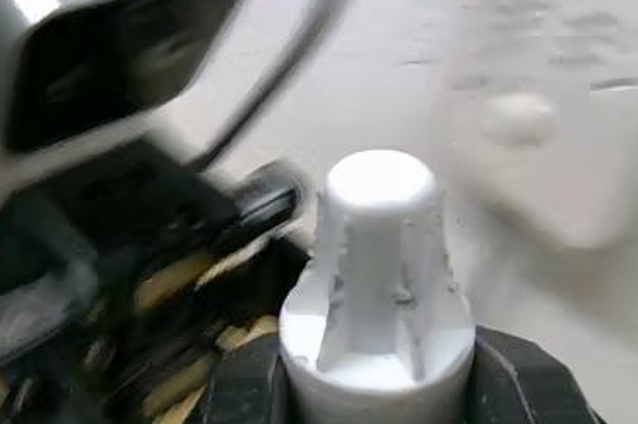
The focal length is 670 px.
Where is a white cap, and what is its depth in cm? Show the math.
Pixel: (375, 323)
Endpoints: (282, 332), (464, 302)
Span in the image = sqrt((464 - 282)^2 + (332 - 302)^2) = 184 px
Physical span: about 2.4 cm
Depth = focal length * physical span / span in the image = 670 * 2.4 / 184 = 8.7 cm
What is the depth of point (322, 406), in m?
0.085
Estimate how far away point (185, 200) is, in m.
0.154
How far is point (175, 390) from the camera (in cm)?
17.3
